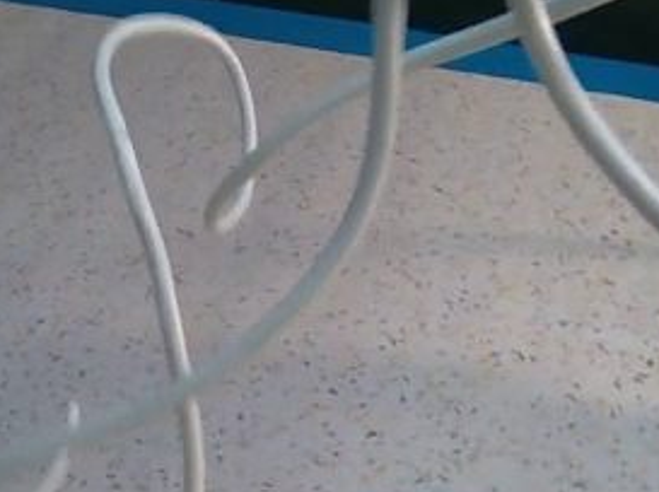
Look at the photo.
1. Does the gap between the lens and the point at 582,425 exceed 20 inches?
no
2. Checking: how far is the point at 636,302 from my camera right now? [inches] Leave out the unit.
15.2
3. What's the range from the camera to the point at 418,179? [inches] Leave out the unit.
17.6
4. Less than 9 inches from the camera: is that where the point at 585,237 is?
no
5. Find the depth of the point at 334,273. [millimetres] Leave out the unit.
376
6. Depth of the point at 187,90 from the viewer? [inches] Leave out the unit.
19.9
